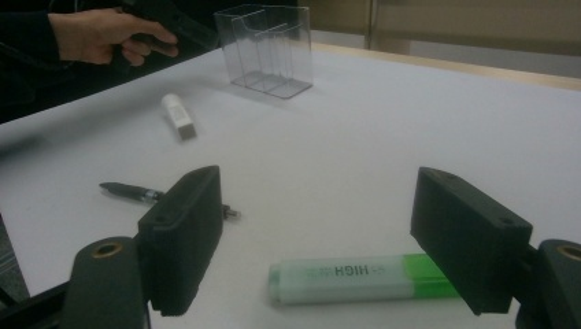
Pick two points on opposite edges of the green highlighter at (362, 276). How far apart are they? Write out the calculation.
Actual span ~ 2.3 cm
Edges: (362, 258), (364, 300)
Apparent span = sqrt((364 - 362)**2 + (300 - 258)**2) = 42 px
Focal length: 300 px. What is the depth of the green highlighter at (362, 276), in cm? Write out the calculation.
Distance = focal length * actual span / apparent span = 300 * 2.3 / 42 = 16.4 cm
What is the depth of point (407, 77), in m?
0.417
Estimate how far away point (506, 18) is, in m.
1.334
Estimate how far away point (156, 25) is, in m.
0.390
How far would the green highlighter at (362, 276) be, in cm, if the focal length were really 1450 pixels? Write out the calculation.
Distance = focal length * actual span / apparent span = 1450 * 2.3 / 42 = 79.4 cm
